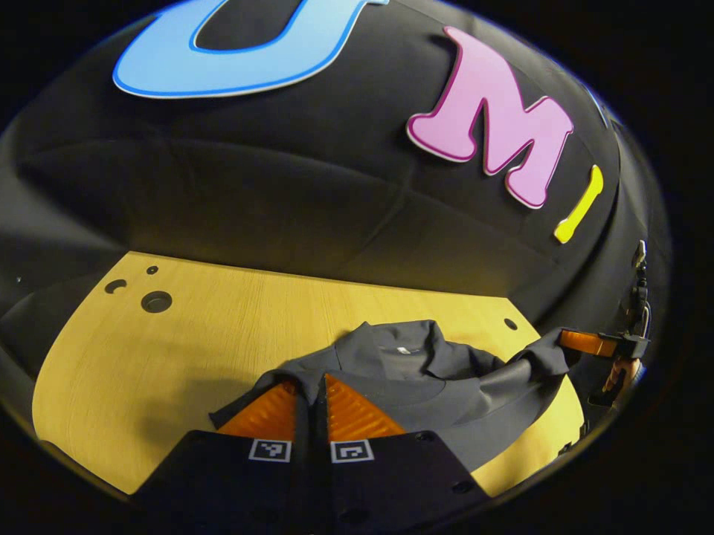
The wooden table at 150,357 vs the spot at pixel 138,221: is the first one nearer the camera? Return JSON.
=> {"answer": true}
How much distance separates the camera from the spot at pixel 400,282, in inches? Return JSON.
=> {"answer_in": 20.2}
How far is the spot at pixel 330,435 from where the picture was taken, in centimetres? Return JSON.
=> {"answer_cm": 7.2}
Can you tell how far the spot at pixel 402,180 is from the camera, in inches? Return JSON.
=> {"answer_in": 11.8}
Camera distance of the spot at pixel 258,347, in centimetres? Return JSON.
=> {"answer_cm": 28.7}
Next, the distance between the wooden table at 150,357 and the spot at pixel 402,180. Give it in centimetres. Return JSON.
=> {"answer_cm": 42.8}
